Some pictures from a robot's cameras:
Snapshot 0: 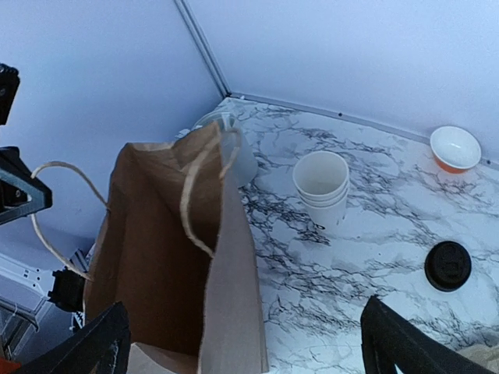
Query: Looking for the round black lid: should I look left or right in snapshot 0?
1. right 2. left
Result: 1. right
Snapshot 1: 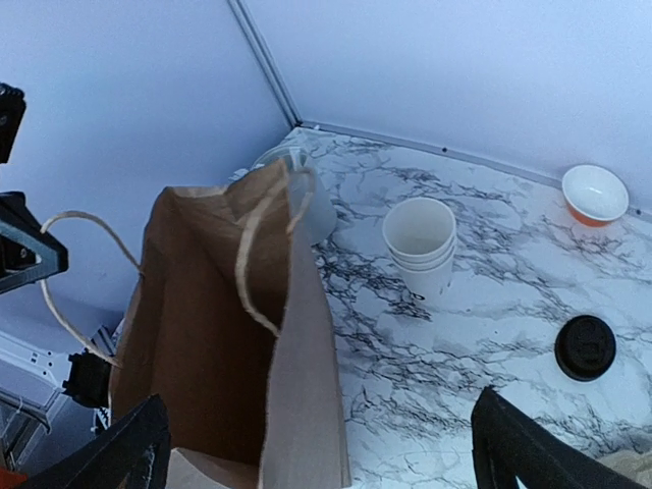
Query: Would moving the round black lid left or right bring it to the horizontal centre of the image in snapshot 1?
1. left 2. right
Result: 1. left
